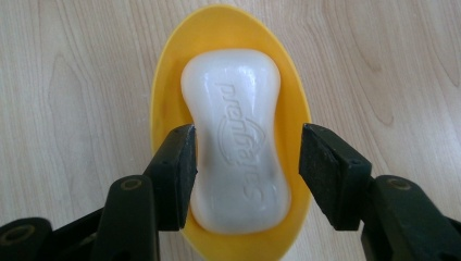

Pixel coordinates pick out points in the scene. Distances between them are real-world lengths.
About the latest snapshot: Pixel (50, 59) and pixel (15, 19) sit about 36 mm from each other.
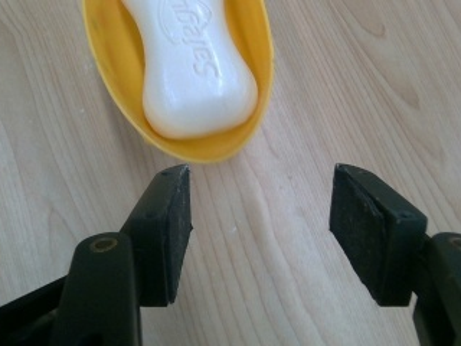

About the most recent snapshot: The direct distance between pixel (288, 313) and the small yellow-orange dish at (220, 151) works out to 98 mm.
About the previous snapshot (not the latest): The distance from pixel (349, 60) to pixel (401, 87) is 46 mm.
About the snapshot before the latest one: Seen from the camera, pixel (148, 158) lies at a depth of 161 mm.
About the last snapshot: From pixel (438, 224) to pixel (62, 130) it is 226 mm.
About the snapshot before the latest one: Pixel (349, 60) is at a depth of 180 mm.
